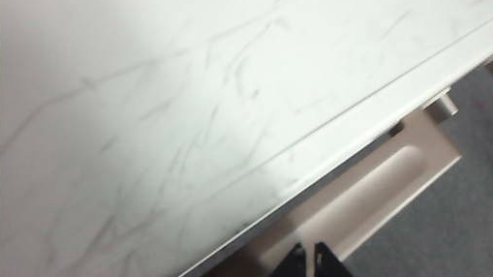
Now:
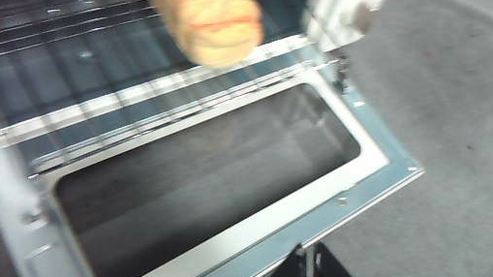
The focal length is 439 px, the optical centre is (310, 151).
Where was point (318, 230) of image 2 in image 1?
out of view
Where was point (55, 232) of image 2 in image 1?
out of view
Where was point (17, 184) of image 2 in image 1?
out of view
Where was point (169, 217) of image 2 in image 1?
out of view
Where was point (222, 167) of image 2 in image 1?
out of view
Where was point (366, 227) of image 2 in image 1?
out of view
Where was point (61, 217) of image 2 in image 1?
out of view
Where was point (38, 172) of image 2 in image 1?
out of view
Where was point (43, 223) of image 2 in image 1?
out of view
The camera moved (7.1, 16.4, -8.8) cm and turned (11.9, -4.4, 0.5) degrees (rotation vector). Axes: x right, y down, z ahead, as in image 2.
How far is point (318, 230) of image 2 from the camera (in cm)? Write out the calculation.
In image 1: out of view, so can't triangulate
Estimated depth ≈ 32.5 cm
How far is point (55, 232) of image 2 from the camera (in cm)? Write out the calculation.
In image 1: out of view, so can't triangulate
Estimated depth ≈ 27.5 cm
